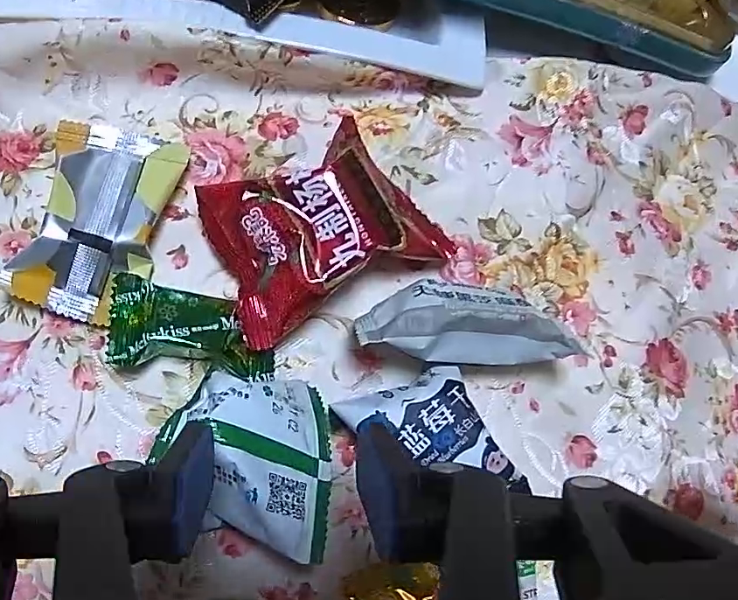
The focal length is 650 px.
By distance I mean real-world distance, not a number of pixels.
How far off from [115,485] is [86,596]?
3.3 centimetres

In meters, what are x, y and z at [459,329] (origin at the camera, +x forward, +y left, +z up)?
(0.200, -0.028, -0.009)

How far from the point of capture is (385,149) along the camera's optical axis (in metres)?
0.249

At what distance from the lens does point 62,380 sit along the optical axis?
0.635 ft

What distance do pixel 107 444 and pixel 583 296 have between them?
0.180 meters

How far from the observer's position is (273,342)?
0.200 metres

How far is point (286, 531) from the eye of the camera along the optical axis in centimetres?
16.3

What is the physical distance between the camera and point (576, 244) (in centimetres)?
25.3

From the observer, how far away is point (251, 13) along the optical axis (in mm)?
236

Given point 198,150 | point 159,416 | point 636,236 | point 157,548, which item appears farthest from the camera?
point 636,236

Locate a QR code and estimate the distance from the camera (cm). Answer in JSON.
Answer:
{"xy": [288, 498], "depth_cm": 16.8}

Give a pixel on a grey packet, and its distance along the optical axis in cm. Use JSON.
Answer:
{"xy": [468, 322], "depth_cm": 19.9}

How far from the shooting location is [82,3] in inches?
9.07

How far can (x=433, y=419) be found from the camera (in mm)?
194

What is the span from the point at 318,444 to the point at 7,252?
0.128 metres

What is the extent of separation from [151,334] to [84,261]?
36 mm

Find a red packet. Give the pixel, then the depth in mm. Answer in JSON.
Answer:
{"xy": [318, 239], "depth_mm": 201}

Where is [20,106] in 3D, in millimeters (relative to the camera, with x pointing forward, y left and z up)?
(224, 136, 77)

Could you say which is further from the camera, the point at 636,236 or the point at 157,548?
the point at 636,236

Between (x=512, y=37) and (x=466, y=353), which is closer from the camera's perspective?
(x=466, y=353)

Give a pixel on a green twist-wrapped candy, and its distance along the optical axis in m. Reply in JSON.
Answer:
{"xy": [178, 327], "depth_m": 0.193}
